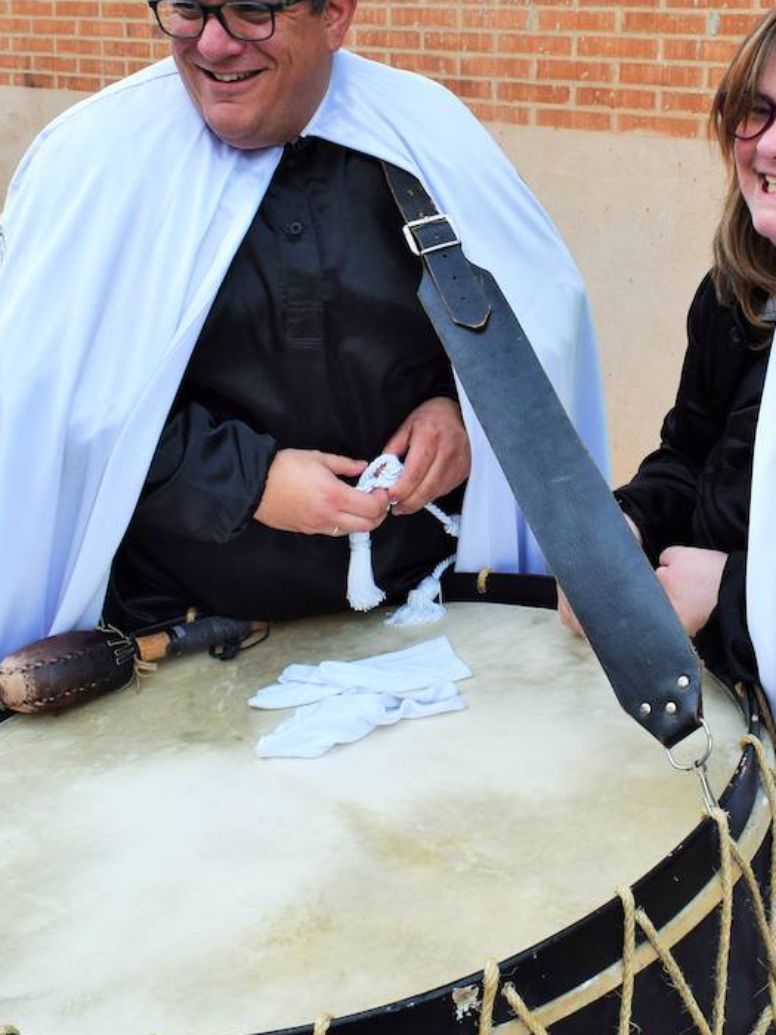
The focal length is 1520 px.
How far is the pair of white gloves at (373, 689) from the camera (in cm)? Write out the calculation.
Endpoints: (253, 708), (467, 667)
Actual size ≈ 29.7 cm
Apparent size = √((467 - 253)² + (708 - 667)²) = 218 px
Depth = focal length × actual size / apparent size = 1520 × 29.7 / 218 = 207.1 cm
